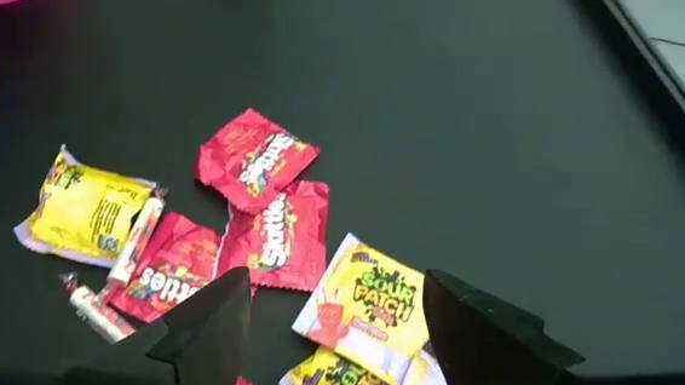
Prompt: Should the hand be moved left or right to match up with the red packet at (x=253, y=156)?
Response: From what I can see, left.

Prompt: Should the hand be moved left or right to match up with the yellow Sour Patch packet at (x=75, y=228)?
Response: From what I can see, left.

Prompt: Approach-axis distance from fingertips to the red packet at (x=253, y=156), please. A rough figure will do.
Response: Still 19 cm.

Prompt: I need the approach-axis distance from the fingertips to the yellow Sour Patch packet at (x=75, y=228). A rough figure will do.
Response: 14 cm in the pointing direction.

